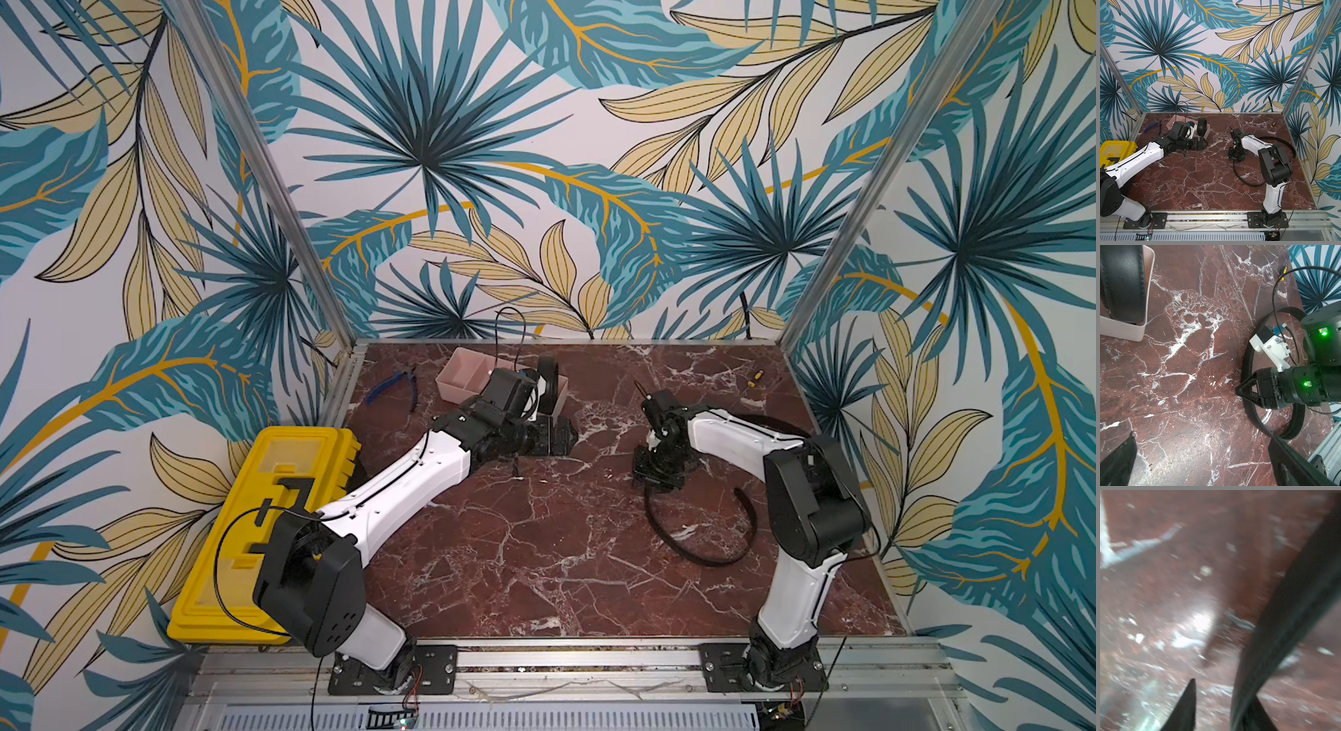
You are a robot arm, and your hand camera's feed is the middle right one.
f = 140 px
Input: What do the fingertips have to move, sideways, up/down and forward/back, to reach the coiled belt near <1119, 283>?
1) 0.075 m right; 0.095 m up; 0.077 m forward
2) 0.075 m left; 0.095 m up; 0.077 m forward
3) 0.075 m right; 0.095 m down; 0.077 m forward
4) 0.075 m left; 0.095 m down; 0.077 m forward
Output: 2
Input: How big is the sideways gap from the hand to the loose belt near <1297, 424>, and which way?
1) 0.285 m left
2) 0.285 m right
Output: 2
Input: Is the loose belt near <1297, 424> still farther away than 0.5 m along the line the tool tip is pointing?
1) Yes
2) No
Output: 2
